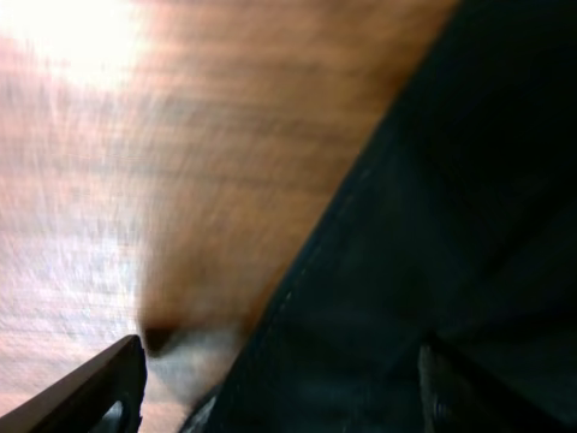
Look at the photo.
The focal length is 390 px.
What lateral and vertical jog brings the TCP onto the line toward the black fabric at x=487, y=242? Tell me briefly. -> Move the gripper 4.6cm right and 2.9cm up.
